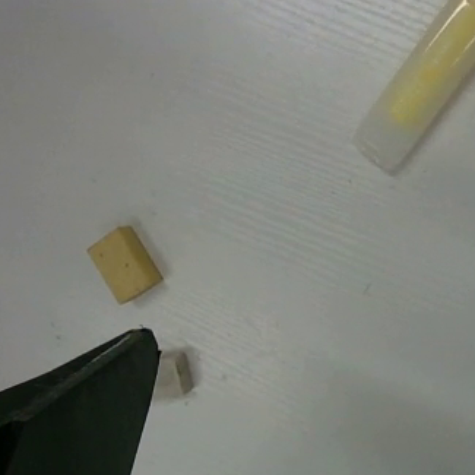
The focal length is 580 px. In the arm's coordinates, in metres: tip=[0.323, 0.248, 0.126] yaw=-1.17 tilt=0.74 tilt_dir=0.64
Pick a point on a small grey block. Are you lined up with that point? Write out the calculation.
Small grey block: pixel (174, 371)
Where the gripper would land if it went straight down: (381, 275)
Gap right in the picture ~ -0.100 m
Gap up in the picture ~ -0.049 m
Picture right, in the arm's axes = (cos(yaw), sin(yaw)) = (cos(-1.17), sin(-1.17)) = (0.390, -0.921)
Picture up, in the arm's axes = (-sin(yaw), cos(yaw)) = (0.921, 0.390)
Move = gap right * picture right + gap up * picture up = -0.100 * (0.390, -0.921) + (-0.049) * (0.921, 0.390) = (-0.084, 0.073) m
Goal = tip + move = (0.323, 0.248) + (-0.084, 0.073) = (0.239, 0.321) m
Distance to move = sqrt((-0.084)**2 + 0.073**2) = 0.111 m
Lined up (within 0.02 m)? 0.111 >= 0.02, so no
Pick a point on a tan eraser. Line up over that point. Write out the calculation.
Tan eraser: pixel (126, 263)
Where the gripper would land if it went straight down: (381, 275)
Gap right in the picture ~ -0.121 m
Gap up in the picture ~ 0.004 m
Picture right, in the arm's axes = (cos(yaw), sin(yaw)) = (cos(-1.17), sin(-1.17)) = (0.390, -0.921)
Picture up, in the arm's axes = (-sin(yaw), cos(yaw)) = (0.921, 0.390)
Move = gap right * picture right + gap up * picture up = -0.121 * (0.390, -0.921) + 0.004 * (0.921, 0.390) = (-0.044, 0.113) m
Goal = tip + move = (0.323, 0.248) + (-0.044, 0.113) = (0.279, 0.361) m
Distance to move = sqrt((-0.044)**2 + 0.113**2) = 0.121 m
Lined up before the move (within 0.02 m)? 0.121 >= 0.02, so no
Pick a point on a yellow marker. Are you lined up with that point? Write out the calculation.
Yellow marker: pixel (466, 40)
Where the gripper would land if it went straight down: (381, 275)
Gap right in the picture ~ 0.035 m
Gap up in the picture ~ 0.096 m
Picture right, in the arm's axes = (cos(yaw), sin(yaw)) = (cos(-1.17), sin(-1.17)) = (0.390, -0.921)
Picture up, in the arm's axes = (-sin(yaw), cos(yaw)) = (0.921, 0.390)
Move = gap right * picture right + gap up * picture up = 0.035 * (0.390, -0.921) + 0.096 * (0.921, 0.390) = (0.102, 0.005) m
Goal = tip + move = (0.323, 0.248) + (0.102, 0.005) = (0.425, 0.253) m
Distance to move = sqrt(0.102**2 + 0.005**2) = 0.102 m
Lined up (within 0.02 m)? 0.102 >= 0.02, so no
